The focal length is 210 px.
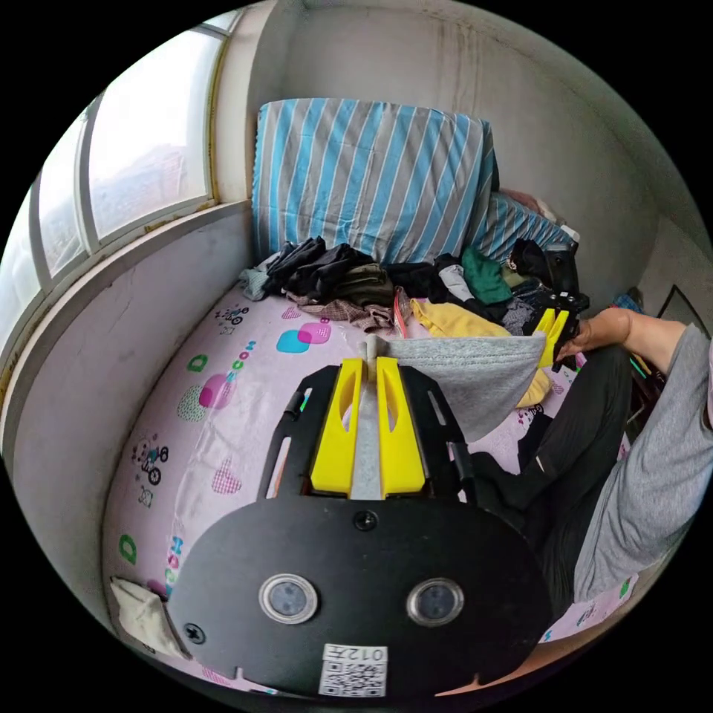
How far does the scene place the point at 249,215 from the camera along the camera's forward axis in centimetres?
104.4

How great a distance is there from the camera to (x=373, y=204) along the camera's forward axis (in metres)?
1.038

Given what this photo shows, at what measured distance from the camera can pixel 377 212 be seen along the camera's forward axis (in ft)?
3.504

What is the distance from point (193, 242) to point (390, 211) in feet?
3.642

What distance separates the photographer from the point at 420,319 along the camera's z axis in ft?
3.653

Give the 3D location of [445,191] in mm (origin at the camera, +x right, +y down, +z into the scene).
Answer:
(542, -1069, 969)

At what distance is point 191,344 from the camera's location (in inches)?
32.17

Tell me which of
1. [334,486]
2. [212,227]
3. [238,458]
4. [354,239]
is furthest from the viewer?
[354,239]

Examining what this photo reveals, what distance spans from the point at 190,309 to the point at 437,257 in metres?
1.518

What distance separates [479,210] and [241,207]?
161.2 centimetres

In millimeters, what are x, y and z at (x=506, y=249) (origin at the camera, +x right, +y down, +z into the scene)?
(1215, -932, 1302)

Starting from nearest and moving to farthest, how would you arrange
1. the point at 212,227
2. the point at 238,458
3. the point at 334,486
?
the point at 334,486 → the point at 238,458 → the point at 212,227

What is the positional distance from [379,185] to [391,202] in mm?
128

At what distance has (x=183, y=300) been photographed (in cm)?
76.9

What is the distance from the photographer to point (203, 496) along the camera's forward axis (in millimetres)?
440

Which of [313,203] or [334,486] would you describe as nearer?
[334,486]

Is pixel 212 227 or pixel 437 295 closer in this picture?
pixel 212 227

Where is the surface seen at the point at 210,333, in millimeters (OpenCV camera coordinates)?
(-750, -153, 887)

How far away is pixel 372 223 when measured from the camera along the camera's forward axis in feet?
3.665

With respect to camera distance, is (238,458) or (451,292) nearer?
(238,458)

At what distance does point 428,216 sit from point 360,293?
2.353 ft

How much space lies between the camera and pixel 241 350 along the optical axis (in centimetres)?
84.2

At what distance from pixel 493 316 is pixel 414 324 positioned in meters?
0.574
